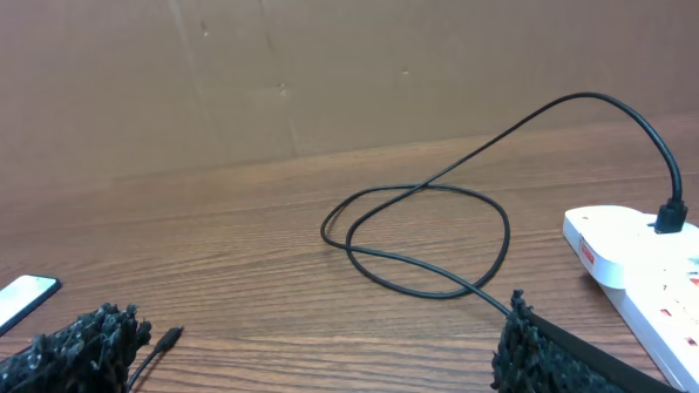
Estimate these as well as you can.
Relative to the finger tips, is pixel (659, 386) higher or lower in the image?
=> Pixel (659, 386) is lower in the image.
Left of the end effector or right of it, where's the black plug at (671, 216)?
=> To reach the black plug at (671, 216), the hand has to go right.
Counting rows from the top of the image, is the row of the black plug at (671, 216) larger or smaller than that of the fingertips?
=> The row number is smaller for the black plug at (671, 216).
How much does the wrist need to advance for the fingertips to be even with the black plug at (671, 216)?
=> Along where the gripper points, the separation between its tips and the black plug at (671, 216) is 165 mm.
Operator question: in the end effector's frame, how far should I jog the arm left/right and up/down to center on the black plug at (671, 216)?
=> The in-plane displacement from the gripper axis to the black plug at (671, 216) amounts to 247 mm right and 59 mm down.
